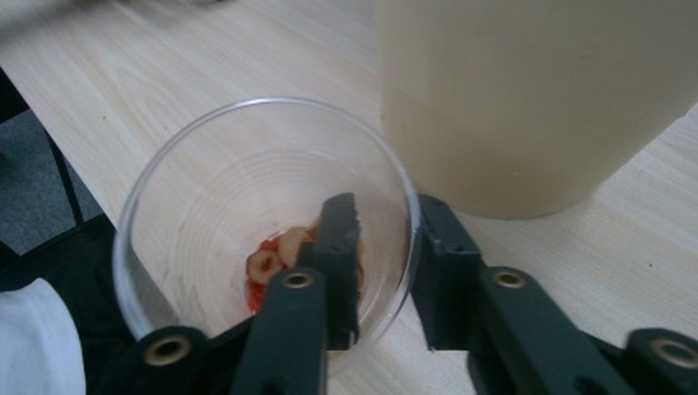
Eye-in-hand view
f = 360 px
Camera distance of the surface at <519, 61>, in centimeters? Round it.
around 11 centimeters

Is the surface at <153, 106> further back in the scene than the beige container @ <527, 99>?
yes

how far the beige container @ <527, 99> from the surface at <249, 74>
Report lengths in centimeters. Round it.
around 20 centimeters

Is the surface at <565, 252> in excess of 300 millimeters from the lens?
no

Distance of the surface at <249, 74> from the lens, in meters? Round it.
around 0.26 meters

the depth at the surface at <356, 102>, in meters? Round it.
around 0.24 meters

